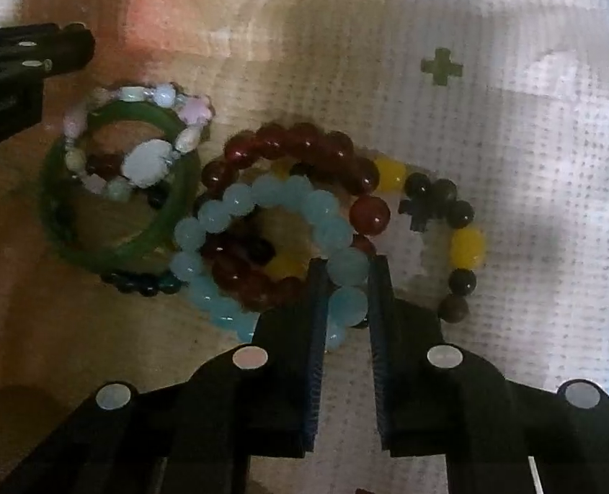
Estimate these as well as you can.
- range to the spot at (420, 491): 5 inches.
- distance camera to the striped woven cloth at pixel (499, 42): 6 inches.
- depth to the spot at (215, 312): 6 inches.
